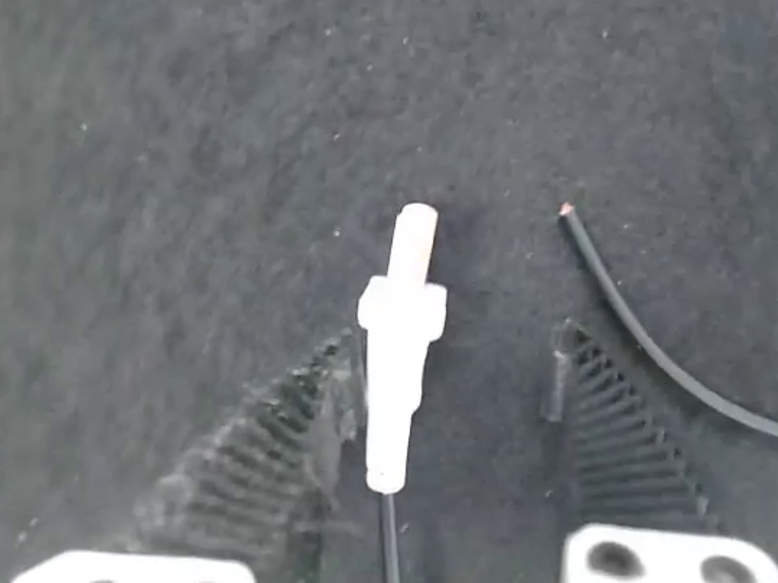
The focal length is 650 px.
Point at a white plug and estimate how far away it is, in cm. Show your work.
Pixel: (400, 341)
Edge pixels: (387, 493), (409, 205)
Span in pixels = √((409 - 387)² + (493 - 205)²) = 289 px
Actual span ≈ 5.4 cm
Depth = focal length · actual span / span in pixels = 650 · 5.4 / 289 = 12.1 cm
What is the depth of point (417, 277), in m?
0.117
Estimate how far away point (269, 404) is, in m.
0.103
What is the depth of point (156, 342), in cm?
12.4
